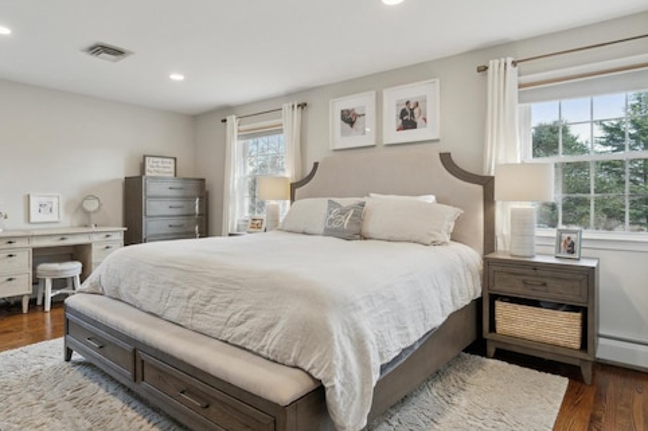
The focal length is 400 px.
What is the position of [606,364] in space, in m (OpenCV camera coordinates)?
(1.93, 1.02, 2.97)

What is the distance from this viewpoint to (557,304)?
2.84 m

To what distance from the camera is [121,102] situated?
497cm

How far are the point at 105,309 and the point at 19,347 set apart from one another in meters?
1.26

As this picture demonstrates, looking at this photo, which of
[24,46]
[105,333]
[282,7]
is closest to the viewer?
[105,333]

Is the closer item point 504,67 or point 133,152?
point 504,67

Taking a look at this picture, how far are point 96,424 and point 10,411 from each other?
53 centimetres

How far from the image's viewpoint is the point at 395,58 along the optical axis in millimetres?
3628

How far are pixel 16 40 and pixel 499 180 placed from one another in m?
3.82

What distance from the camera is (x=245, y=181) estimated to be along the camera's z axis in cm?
532

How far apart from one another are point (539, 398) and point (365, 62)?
9.49ft

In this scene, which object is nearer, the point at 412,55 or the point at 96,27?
the point at 96,27

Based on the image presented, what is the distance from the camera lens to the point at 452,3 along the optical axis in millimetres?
2624

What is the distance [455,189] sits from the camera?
11.3 feet

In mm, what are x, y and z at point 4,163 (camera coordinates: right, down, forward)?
(-3405, -559, 3969)

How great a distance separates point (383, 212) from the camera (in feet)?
10.5

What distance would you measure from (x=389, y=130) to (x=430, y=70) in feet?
2.10

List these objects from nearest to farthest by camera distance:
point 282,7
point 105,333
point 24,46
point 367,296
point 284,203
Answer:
1. point 367,296
2. point 105,333
3. point 282,7
4. point 24,46
5. point 284,203

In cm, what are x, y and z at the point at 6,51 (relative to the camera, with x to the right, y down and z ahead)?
(-271, -140, 315)

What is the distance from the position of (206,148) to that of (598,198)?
460 centimetres

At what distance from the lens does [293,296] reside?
5.43 ft

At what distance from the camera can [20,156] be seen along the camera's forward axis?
161 inches
